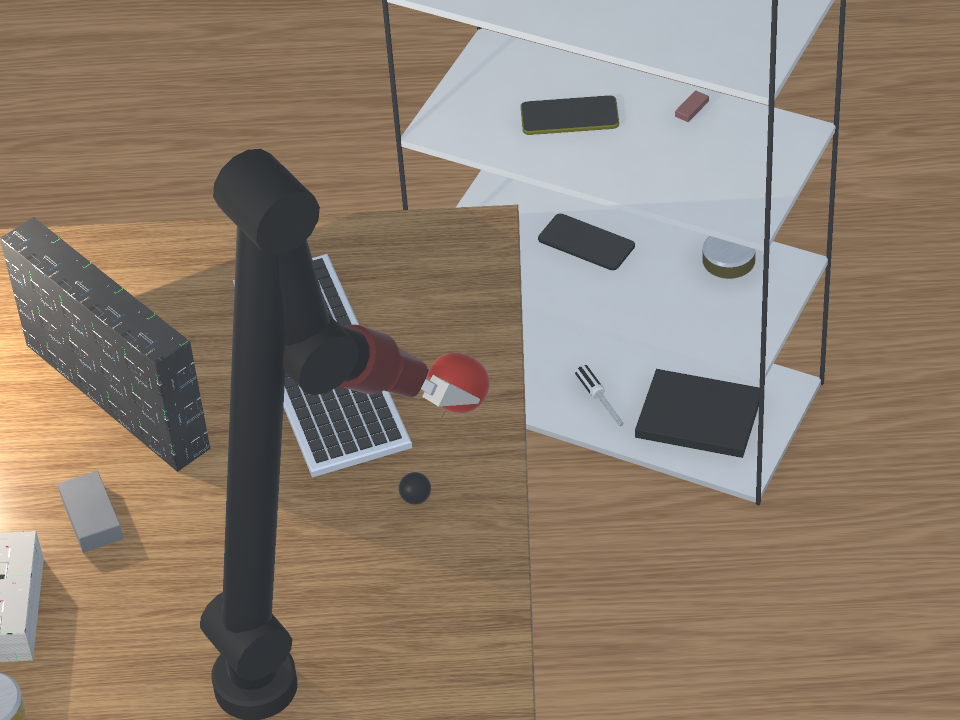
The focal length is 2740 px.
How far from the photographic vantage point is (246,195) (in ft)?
8.671

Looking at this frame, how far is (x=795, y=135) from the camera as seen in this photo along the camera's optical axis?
165.32 inches

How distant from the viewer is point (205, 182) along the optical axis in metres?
5.064

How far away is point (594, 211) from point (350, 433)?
4.036ft

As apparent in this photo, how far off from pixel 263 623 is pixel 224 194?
0.588 m

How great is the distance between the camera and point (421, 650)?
3.179m

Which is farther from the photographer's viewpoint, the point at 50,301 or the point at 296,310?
the point at 50,301

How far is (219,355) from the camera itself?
351.9cm

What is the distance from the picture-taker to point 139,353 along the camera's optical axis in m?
3.263

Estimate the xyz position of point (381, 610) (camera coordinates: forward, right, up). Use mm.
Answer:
(3222, -116, -295)

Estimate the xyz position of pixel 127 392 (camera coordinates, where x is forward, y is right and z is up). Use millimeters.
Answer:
(3365, -433, -40)

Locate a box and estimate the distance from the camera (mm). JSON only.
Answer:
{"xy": [107, 343], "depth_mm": 3325}

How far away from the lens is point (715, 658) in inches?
167.62

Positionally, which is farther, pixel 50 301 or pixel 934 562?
pixel 934 562

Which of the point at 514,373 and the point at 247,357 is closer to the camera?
the point at 247,357

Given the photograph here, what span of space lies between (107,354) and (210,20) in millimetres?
2144

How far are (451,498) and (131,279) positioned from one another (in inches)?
22.99

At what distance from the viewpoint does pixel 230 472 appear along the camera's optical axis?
9.501ft
